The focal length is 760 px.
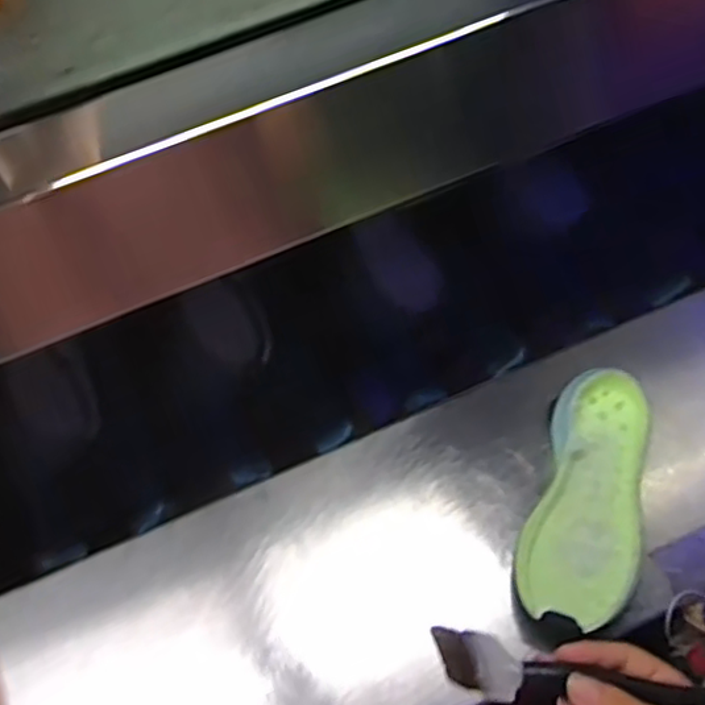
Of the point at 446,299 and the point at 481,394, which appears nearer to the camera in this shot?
the point at 481,394

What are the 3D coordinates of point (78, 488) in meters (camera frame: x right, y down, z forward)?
(-0.267, 0.132, 0.725)

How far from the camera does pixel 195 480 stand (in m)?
0.742

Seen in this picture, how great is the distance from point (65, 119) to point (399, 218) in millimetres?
459

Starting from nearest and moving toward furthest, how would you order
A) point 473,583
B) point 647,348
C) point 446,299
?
point 473,583 < point 647,348 < point 446,299

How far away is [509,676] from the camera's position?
0.428m

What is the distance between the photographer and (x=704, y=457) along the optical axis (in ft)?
2.205

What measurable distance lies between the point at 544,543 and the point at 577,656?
18.1cm

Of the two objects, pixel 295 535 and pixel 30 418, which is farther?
pixel 30 418

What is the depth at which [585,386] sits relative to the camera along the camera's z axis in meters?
0.672

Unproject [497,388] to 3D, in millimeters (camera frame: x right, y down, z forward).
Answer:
(135, 33, 710)

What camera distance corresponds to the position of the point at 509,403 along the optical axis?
70.3 centimetres

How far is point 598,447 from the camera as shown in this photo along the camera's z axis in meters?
0.660

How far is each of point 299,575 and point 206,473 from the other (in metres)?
0.161

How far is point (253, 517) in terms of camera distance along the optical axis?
2.183 feet

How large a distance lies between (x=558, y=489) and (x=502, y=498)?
52 millimetres

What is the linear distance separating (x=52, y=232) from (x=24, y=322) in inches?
3.49

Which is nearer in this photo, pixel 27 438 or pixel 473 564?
pixel 473 564

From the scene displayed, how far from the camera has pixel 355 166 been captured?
2.508ft

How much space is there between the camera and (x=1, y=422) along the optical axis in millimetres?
713

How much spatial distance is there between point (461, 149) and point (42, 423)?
20.23 inches

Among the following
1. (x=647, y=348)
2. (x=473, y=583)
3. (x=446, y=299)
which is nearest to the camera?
(x=473, y=583)

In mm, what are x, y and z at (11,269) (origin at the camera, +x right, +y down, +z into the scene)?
(-315, -77, 684)
